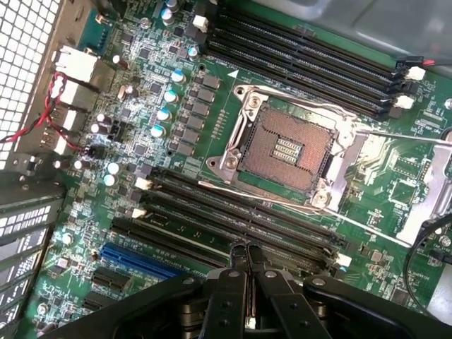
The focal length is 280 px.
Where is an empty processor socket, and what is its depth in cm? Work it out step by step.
Position in the image: (287, 150)
Endpoints: (249, 137), (325, 163)
Span in pixels = √((325 - 249)² + (163 - 137)²) = 80 px
Actual span ≈ 5.8 cm
Depth = focal length × actual span / span in pixels = 280 × 5.8 / 80 = 20.3 cm
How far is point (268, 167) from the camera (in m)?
0.201
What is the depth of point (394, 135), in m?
0.187
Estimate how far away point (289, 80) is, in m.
0.195
